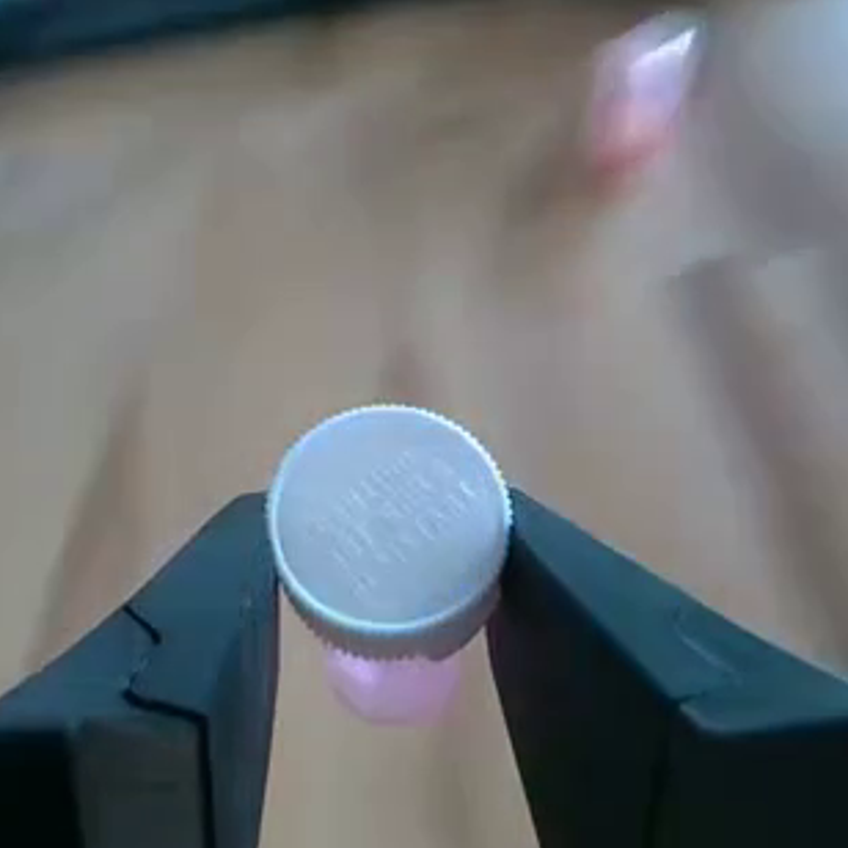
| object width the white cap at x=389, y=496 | 2.4 cm |
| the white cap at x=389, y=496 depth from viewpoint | 9.4 cm |
